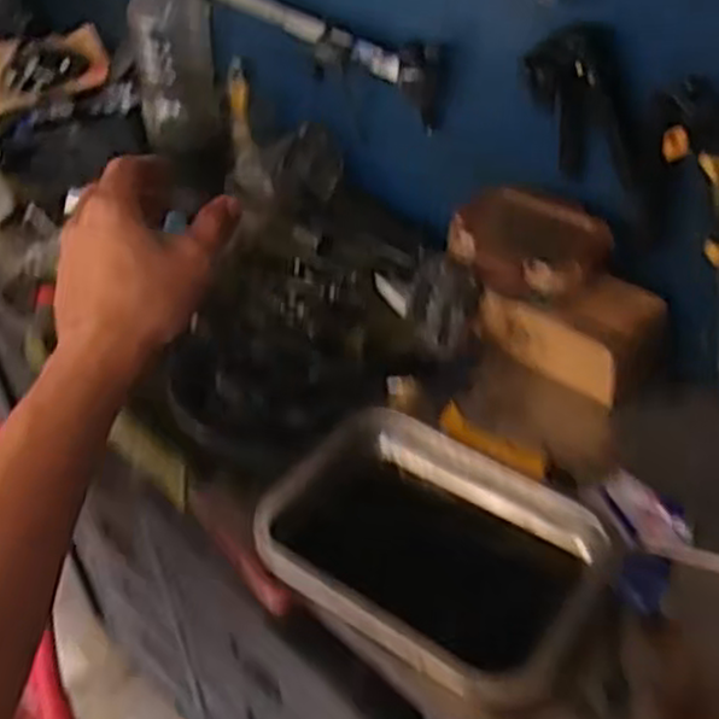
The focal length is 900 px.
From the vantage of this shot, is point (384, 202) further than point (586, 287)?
Yes

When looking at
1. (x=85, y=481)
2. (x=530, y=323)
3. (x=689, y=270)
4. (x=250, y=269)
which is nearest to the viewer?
(x=85, y=481)

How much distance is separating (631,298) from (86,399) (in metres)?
0.552

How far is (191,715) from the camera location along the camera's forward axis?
1.458 meters

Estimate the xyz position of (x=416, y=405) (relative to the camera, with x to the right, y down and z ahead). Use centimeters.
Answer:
(5.4, 4.4, 84.5)

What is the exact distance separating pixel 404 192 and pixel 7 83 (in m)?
0.662

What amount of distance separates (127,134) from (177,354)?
0.504 meters

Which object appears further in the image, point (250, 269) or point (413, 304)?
point (250, 269)

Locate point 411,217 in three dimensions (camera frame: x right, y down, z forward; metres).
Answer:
(0.059, -0.160, 1.015)

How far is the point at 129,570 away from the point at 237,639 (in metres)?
0.452

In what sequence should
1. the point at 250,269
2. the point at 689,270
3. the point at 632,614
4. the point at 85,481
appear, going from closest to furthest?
the point at 85,481
the point at 632,614
the point at 689,270
the point at 250,269

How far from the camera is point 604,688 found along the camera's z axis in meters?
0.637

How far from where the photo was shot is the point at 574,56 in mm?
753

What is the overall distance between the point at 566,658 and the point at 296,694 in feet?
1.079

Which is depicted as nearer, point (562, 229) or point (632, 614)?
point (632, 614)

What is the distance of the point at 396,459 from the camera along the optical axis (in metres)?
0.788

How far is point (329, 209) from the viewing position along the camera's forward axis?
1.046m

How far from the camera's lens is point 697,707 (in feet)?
2.033

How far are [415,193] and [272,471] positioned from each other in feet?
1.213

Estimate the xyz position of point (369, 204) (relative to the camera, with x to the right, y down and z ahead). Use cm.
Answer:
(1.2, -17.9, 103.9)

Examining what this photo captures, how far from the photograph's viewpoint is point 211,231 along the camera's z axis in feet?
1.709

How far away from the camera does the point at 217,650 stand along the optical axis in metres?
1.012

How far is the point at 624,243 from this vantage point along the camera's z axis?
81.8cm
